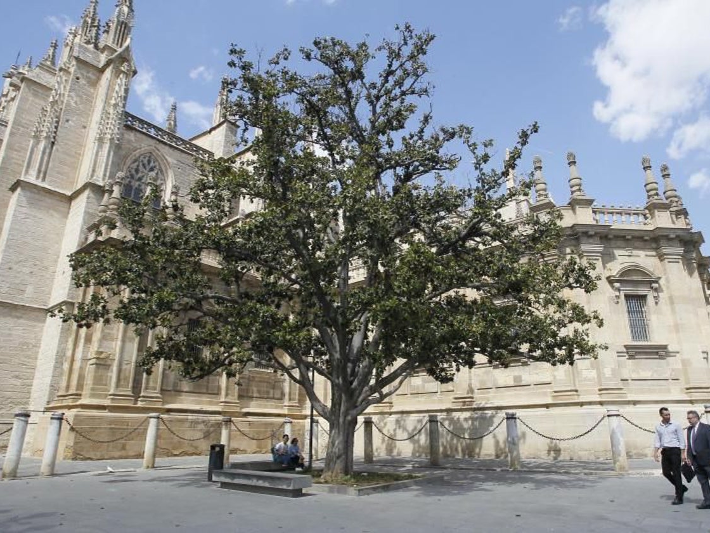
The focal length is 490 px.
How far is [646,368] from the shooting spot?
17232mm

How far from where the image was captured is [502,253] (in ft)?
35.8

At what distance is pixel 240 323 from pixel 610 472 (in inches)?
366

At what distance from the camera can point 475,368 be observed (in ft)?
62.7

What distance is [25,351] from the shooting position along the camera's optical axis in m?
19.8

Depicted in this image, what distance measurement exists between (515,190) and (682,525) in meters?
7.02

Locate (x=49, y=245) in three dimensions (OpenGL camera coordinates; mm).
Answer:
(-13473, 938, -21637)

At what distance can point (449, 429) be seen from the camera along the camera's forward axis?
18.8 meters

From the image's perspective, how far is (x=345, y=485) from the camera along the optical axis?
9.42 metres

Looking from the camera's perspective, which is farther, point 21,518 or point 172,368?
point 172,368

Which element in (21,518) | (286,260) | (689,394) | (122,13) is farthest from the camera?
(122,13)

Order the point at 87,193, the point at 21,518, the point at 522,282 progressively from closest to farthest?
the point at 21,518
the point at 522,282
the point at 87,193

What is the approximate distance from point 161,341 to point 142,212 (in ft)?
10.5

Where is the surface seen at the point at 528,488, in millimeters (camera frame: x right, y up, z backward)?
(3310, -4242, -9287)

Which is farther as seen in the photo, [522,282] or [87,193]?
[87,193]

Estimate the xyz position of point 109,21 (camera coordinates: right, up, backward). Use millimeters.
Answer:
(-13478, 13410, -26871)

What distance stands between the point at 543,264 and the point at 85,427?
1490cm

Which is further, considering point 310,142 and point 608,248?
point 608,248

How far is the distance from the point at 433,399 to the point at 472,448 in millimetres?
2640

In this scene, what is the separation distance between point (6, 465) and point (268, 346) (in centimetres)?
648

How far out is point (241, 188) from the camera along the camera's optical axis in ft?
36.5

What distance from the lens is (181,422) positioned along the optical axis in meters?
18.7

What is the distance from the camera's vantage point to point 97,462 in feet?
50.4
